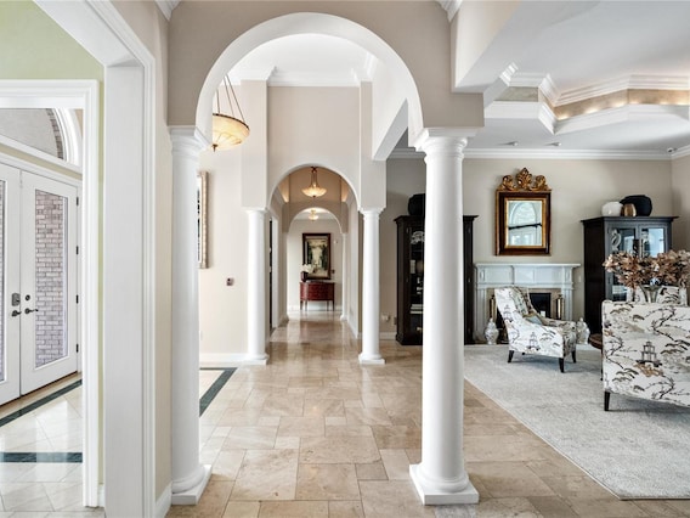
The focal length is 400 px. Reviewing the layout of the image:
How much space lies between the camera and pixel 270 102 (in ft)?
17.8

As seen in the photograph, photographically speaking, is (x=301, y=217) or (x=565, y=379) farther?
(x=301, y=217)

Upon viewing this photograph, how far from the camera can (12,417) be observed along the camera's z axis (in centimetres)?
333

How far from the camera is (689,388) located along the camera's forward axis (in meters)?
3.31

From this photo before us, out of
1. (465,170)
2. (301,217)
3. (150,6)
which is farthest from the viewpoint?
(301,217)

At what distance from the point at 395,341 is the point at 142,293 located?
5.37m

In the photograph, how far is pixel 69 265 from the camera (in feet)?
14.2

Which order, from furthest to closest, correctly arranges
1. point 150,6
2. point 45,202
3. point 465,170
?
point 465,170
point 45,202
point 150,6

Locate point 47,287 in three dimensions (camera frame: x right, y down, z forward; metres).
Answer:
(-3.11, 0.30, 4.11)

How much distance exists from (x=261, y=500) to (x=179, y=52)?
255 centimetres

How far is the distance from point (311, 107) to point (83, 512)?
4.84 metres

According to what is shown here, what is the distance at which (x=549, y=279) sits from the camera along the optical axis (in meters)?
6.81

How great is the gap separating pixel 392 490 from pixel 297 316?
792cm

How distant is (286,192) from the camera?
8952 mm

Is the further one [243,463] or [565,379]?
[565,379]

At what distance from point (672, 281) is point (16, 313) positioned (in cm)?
604

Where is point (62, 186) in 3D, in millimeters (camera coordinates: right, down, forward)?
(-3031, -774, 4214)

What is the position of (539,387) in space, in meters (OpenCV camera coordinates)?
(2.07, 1.36, 4.39)

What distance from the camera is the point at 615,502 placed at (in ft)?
7.65

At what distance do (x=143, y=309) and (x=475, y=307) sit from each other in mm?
5712

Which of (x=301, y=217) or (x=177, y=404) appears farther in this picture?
(x=301, y=217)

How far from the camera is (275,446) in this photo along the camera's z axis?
9.54 ft

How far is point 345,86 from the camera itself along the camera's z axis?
5455 millimetres
